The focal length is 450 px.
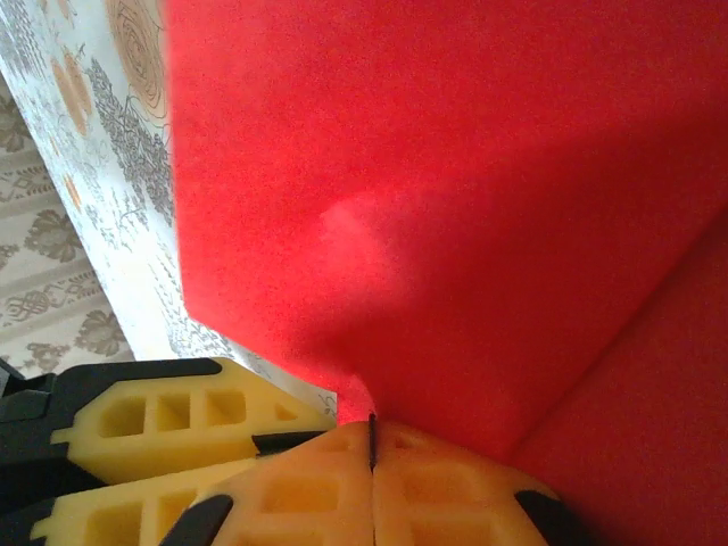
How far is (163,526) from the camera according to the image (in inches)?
3.49

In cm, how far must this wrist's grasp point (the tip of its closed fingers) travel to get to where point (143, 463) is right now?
5.3

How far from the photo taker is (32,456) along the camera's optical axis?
0.305 ft

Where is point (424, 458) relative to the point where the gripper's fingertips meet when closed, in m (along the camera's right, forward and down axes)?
(0.008, -0.021, -0.005)

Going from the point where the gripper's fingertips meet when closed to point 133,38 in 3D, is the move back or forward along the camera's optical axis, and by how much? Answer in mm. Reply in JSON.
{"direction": "forward", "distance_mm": 30}

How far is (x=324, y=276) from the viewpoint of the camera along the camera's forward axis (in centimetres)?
8.2

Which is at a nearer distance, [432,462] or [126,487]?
[432,462]

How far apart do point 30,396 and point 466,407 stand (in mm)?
102

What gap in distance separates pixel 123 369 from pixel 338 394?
6.0 centimetres

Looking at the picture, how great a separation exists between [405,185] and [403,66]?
1.5 centimetres

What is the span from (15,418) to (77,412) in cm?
1.2

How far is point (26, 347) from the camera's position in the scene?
0.560m

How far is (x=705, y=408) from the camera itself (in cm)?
4.2

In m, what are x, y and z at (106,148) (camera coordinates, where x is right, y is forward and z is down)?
(-0.125, 0.210, -0.059)

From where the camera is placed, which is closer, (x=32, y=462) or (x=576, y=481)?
(x=576, y=481)

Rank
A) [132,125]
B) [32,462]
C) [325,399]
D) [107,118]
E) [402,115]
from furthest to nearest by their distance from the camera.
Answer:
1. [107,118]
2. [132,125]
3. [325,399]
4. [32,462]
5. [402,115]

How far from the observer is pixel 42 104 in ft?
1.063

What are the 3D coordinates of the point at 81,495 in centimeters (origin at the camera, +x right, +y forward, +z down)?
(-5.9, 9.0, 4.6)

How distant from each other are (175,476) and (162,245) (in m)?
0.127

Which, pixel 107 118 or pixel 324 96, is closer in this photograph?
pixel 324 96

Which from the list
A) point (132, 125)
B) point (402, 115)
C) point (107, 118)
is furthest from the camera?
point (107, 118)

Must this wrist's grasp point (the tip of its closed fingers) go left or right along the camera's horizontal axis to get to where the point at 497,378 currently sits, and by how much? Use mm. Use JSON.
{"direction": "right", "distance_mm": 17}

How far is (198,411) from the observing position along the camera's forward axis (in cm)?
10.9

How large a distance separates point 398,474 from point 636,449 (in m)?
0.033

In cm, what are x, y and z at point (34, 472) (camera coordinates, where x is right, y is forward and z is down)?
(-7.1, 9.4, 4.3)

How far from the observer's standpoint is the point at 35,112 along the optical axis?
38.3 centimetres

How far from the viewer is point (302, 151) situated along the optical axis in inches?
2.97
